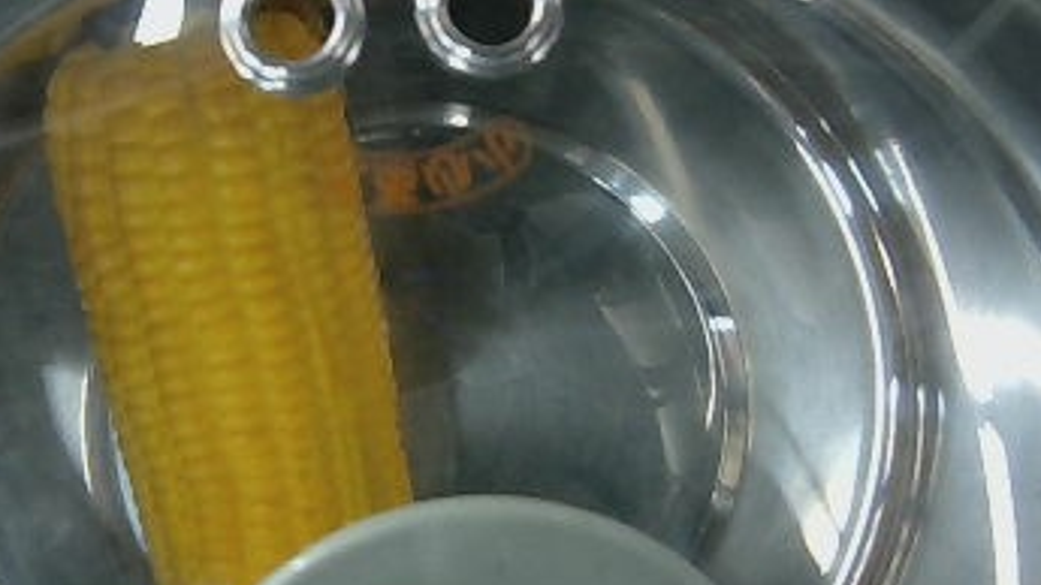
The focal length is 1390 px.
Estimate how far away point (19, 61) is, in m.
0.20
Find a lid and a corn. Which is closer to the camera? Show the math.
Lid: pixel (589, 119), depth ~ 27.6 cm
Corn: pixel (206, 191), depth ~ 22.2 cm
Depths: 22.2 < 27.6
Closer: corn
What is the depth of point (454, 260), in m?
0.29
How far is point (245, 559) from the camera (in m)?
0.24
